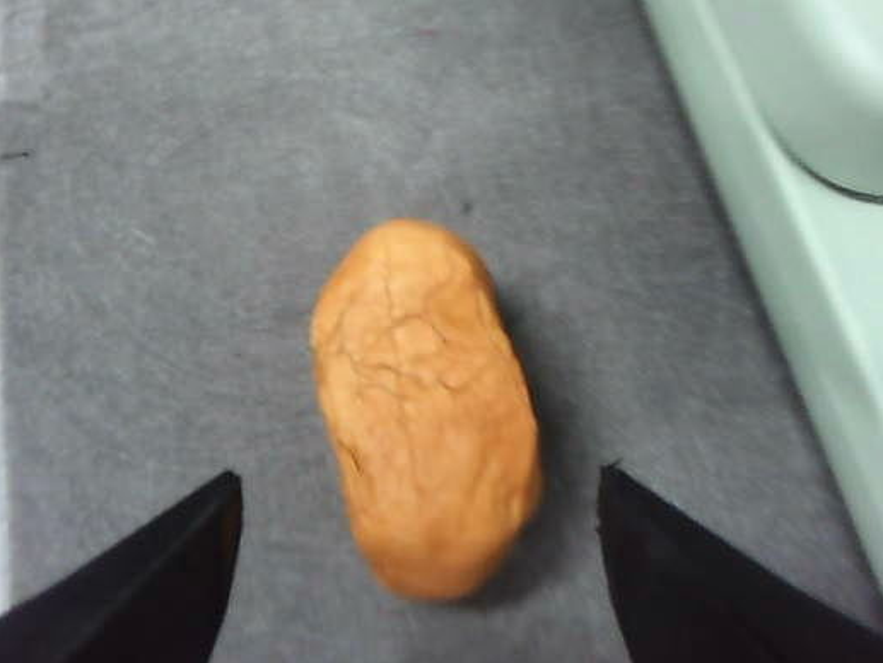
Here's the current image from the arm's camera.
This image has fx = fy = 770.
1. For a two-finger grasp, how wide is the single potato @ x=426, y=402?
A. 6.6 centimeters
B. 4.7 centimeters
B.
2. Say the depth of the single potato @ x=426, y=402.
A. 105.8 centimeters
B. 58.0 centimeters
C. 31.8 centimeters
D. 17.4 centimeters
D.
